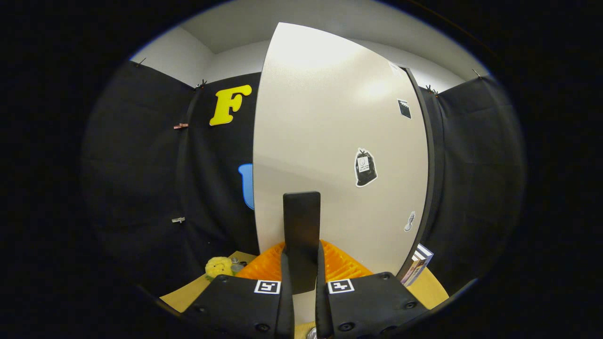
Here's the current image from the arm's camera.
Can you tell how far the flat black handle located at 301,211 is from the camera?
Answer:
It's 121 millimetres away.
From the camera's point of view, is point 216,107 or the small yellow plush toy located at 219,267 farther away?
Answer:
I think point 216,107.
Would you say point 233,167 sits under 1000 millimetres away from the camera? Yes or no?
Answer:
yes
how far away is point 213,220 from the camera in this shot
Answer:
759 millimetres, roughly.
